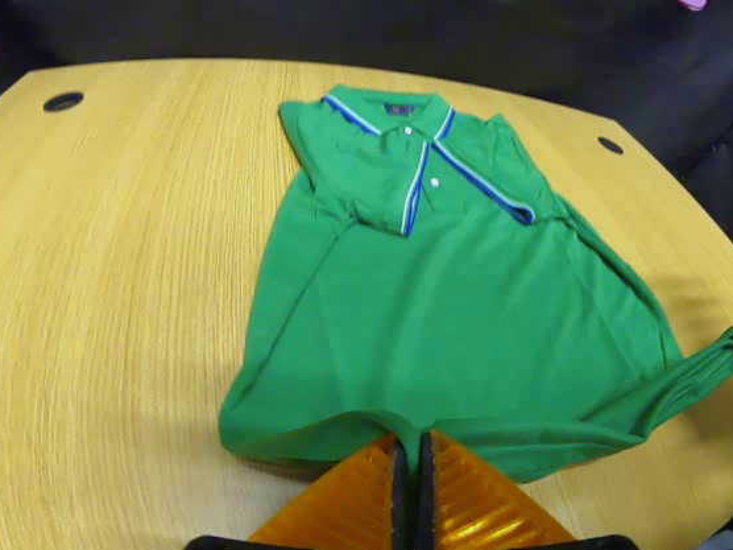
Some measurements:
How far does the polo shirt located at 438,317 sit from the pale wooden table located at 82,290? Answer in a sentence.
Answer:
The pale wooden table located at 82,290 and the polo shirt located at 438,317 sit about 24.3 cm from each other.
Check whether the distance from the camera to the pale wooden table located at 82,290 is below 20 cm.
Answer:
no
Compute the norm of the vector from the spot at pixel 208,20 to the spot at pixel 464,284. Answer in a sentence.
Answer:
The estimated distance from the spot at pixel 464,284 to the spot at pixel 208,20 is 52.5 cm.
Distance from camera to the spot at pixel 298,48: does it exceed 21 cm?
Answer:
yes
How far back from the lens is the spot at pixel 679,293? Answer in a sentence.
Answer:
The spot at pixel 679,293 sits 35.4 cm from the camera.
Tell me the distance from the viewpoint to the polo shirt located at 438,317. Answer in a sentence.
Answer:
Seen from the camera, the polo shirt located at 438,317 lies at a depth of 27.6 cm.
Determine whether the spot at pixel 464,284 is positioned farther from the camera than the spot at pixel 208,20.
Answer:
no
